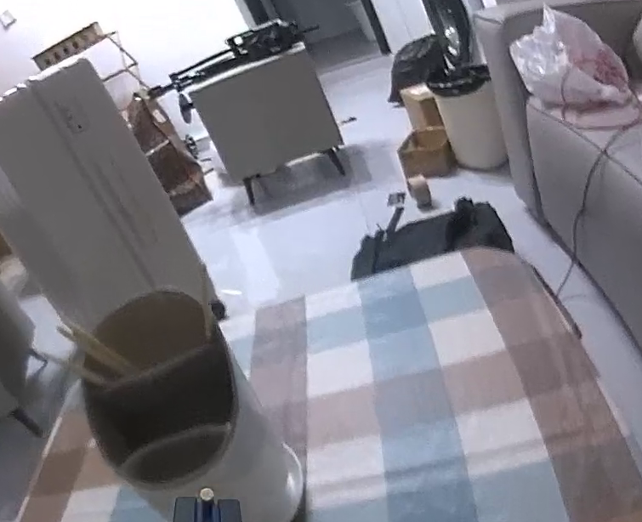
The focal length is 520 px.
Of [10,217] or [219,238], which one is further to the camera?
[219,238]

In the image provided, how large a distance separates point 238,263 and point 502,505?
131.6 cm

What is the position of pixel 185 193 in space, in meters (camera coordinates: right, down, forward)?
(-0.544, -0.289, 2.112)

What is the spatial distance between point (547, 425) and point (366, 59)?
3486 mm

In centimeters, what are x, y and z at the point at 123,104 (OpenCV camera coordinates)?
(-96.7, -85.5, 251.5)

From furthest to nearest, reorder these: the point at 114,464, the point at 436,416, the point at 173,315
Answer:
the point at 436,416
the point at 173,315
the point at 114,464

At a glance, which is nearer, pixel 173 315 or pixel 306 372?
pixel 173 315

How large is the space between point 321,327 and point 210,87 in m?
1.35

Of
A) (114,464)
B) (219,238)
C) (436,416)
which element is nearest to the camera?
(114,464)

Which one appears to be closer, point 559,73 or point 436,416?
point 436,416

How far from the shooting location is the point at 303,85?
1709 mm

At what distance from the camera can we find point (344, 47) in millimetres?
4041

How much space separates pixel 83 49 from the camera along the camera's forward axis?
2.36 metres

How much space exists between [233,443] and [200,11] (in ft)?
9.12

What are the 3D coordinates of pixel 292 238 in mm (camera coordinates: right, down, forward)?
(-83, -68, 1585)

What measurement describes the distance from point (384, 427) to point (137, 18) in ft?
9.13

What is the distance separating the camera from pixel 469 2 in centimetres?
158.5

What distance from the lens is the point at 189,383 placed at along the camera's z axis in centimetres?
33.4

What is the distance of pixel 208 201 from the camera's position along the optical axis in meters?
2.13

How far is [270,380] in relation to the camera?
514 millimetres

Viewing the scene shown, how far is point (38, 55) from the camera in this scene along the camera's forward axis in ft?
7.53

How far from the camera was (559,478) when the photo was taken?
0.33 m

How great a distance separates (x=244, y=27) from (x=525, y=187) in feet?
6.62
